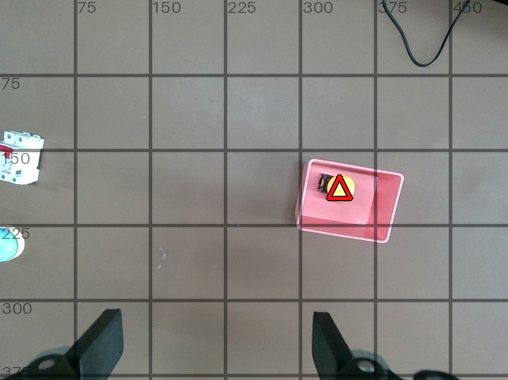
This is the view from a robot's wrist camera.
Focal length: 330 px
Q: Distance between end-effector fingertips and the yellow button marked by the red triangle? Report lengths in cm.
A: 35.0 cm
